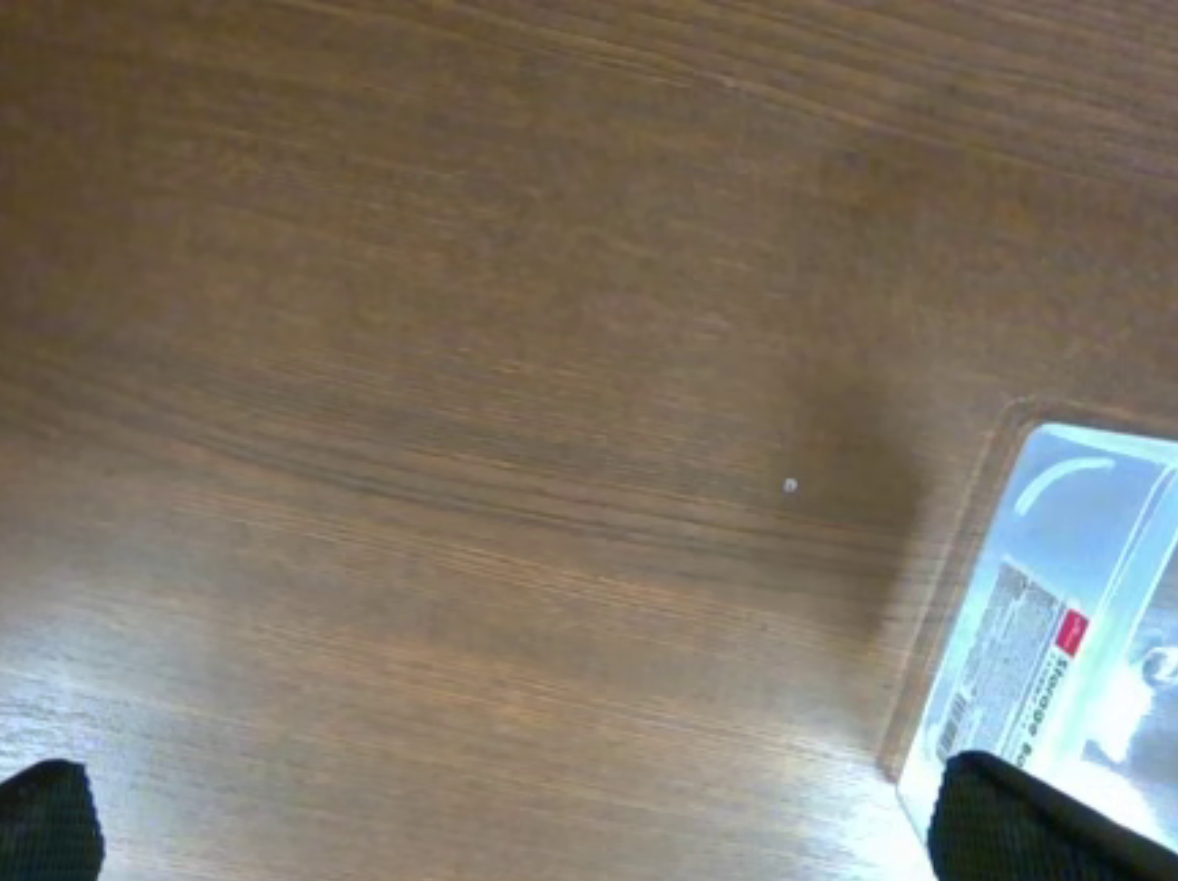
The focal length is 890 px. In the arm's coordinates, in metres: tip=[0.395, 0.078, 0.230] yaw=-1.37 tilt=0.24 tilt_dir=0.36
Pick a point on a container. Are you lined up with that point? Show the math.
Container: pixel (1163, 667)
Where the gripper would land: (545, 443)
Error right in the picture ≈ 0.245 m
Error up in the picture ≈ -0.085 m
Picture right, in the arm's axes = (cos(yaw), sin(yaw)) = (cos(-1.37), sin(-1.37)) = (0.199, -0.980)
Picture up, in the arm's axes = (-sin(yaw), cos(yaw)) = (0.980, 0.199)
Move = error right * picture right + error up * picture up = 0.245 * (0.199, -0.980) + (-0.085) * (0.980, 0.199) = (-0.035, -0.257) m
New position = tip + move = (0.395, 0.078) + (-0.035, -0.257) = (0.360, -0.179) m
Length of the move = sqrt((-0.035)^2 + (-0.257)^2) = 0.259 m
Lined up (within 0.02 m)? 0.259 >= 0.02, so no
